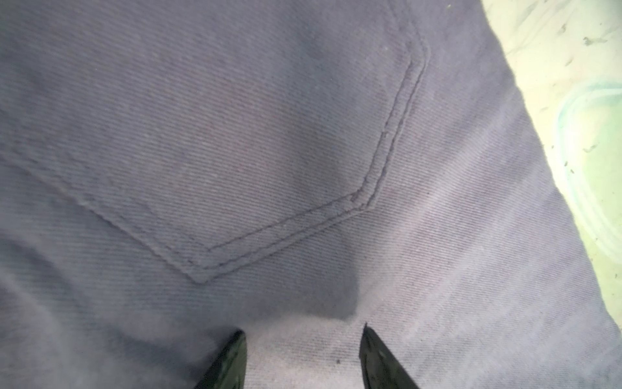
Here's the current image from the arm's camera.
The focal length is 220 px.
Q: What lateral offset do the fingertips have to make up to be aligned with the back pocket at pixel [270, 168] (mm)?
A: 14 mm to the left.
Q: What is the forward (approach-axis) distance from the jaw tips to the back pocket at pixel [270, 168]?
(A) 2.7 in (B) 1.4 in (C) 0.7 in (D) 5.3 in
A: C
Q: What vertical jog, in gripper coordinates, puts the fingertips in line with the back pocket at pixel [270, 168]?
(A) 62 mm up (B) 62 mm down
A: A
